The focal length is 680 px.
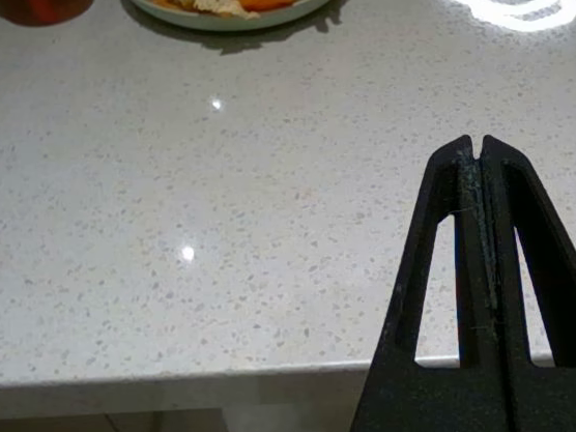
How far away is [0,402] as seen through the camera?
385 millimetres

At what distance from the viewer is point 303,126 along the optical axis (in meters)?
0.476

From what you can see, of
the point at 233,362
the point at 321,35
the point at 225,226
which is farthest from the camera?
the point at 321,35

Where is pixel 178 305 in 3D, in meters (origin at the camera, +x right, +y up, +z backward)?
(-0.058, -0.049, -0.391)

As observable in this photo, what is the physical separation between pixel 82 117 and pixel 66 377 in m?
0.206

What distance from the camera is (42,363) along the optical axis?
0.379 meters

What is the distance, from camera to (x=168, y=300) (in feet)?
1.290

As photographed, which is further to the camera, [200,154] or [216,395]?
[200,154]

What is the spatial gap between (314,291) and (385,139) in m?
0.132

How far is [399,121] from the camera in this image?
0.470 meters

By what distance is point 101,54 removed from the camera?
0.555 m

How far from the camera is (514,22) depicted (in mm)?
534

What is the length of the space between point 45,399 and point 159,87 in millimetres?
238

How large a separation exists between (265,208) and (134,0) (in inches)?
9.35

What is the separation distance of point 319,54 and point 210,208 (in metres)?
0.170

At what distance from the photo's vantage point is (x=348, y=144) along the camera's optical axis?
460 millimetres

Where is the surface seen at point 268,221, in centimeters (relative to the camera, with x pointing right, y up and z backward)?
(-1.0, -0.3, -42.3)

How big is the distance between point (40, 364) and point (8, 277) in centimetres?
6.6

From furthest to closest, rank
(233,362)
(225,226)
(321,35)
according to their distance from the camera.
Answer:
(321,35), (225,226), (233,362)

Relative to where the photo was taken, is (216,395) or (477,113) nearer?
(216,395)

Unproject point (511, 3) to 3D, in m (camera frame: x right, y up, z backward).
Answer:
(0.192, 0.184, -0.552)

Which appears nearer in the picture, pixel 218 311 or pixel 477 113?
pixel 218 311

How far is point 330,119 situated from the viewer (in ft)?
1.567
